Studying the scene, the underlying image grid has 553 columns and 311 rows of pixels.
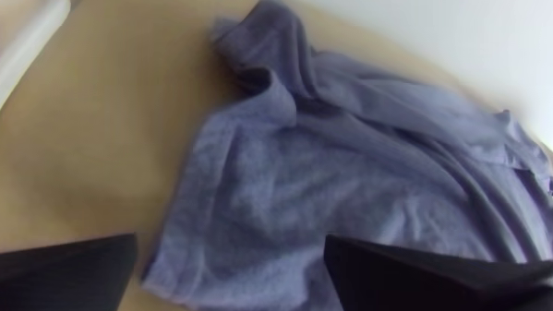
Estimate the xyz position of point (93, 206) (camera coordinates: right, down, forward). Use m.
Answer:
(-0.093, 0.026, 0.143)

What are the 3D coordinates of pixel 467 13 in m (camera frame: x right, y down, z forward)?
(0.384, -0.274, 0.497)

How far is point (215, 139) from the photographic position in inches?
7.37

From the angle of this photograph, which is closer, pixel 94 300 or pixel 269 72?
pixel 94 300

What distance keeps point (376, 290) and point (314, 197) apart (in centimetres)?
12.8

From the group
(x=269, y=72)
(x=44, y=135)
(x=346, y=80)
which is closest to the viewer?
(x=44, y=135)

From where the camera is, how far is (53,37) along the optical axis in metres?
0.196

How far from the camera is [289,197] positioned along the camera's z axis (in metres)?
0.196

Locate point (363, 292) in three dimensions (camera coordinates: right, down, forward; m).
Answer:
(0.026, 0.038, 0.083)

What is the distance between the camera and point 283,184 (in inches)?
7.91

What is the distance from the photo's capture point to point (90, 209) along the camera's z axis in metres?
0.142

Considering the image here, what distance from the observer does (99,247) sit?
0.072 metres

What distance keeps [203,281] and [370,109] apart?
0.186 m

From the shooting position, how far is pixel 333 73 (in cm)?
24.7

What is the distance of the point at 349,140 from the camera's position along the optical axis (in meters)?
0.238

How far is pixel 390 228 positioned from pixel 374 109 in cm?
9.8

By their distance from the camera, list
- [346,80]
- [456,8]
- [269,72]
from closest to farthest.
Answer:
[269,72] → [346,80] → [456,8]

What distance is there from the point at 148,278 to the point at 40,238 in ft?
0.195

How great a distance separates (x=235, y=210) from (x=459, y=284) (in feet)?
0.450

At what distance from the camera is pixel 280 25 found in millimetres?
210

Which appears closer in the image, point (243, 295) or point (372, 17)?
point (243, 295)

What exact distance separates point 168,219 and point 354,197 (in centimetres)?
12.9

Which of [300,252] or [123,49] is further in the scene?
[123,49]
